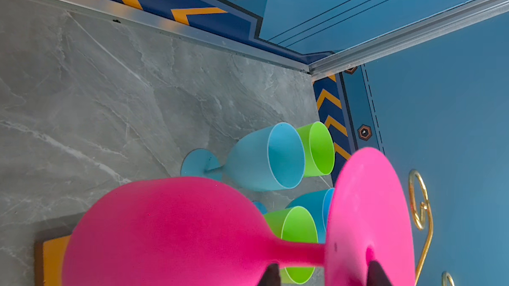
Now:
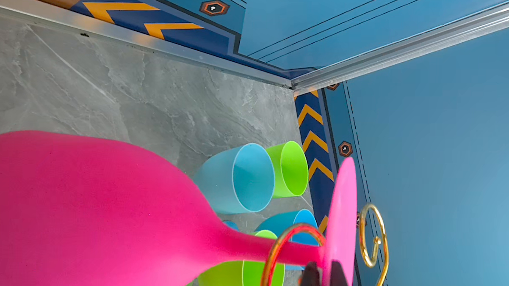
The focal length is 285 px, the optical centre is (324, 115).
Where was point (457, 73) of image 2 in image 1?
[478, 52]
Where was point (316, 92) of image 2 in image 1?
[334, 77]
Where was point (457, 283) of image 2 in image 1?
[479, 262]
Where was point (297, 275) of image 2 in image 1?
hidden
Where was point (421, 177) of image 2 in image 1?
[442, 158]
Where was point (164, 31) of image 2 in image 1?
[189, 17]
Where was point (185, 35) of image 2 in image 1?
[209, 20]
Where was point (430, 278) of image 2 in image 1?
[452, 257]
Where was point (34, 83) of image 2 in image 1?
[76, 68]
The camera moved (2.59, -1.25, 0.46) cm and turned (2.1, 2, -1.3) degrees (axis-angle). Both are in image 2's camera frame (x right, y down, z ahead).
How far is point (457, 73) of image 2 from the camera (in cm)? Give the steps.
Match in image 1: (478, 52)
Lens distortion: small
Without the rotation = (478, 52) rotated by (-2.1, -2, 1.3) degrees = (466, 67)
Parallax in x = 466 - 457 = 9 px, too small to triangulate
Estimated depth ≈ 73.8 cm
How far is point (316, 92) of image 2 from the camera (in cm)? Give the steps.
Match in image 1: (334, 77)
Lens distortion: small
Without the rotation = (334, 77) rotated by (-2.1, -2, 1.3) degrees = (325, 88)
Parallax in x = 325 - 316 = 9 px, too small to triangulate
Estimated depth ≈ 90.8 cm
